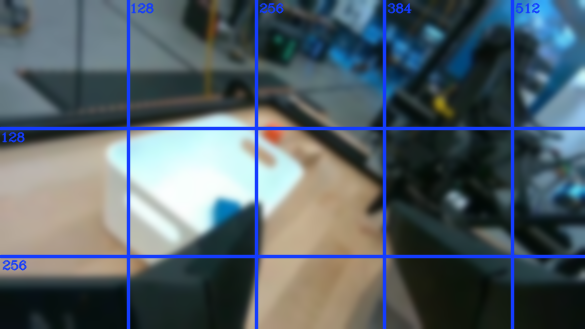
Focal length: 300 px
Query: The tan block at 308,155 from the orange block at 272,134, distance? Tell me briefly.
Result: Around 81 mm.
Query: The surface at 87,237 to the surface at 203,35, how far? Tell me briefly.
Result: They're about 3895 mm apart.
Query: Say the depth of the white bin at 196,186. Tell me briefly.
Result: The depth is 374 mm.
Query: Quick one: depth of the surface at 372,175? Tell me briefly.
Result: Its depth is about 671 mm.
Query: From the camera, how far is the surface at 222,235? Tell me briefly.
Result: I'd estimate 77 mm.
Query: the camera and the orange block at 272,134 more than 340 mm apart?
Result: yes
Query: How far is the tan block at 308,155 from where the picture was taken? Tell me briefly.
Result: Close to 562 mm.
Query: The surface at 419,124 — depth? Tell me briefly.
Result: That's 1064 mm.
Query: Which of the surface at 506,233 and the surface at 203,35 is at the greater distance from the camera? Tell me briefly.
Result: the surface at 203,35
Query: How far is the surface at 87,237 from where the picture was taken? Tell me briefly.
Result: The camera is 258 mm from the surface at 87,237.
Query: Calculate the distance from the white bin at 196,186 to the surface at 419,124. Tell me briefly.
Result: Approximately 913 mm.
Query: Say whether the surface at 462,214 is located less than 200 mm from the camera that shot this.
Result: no
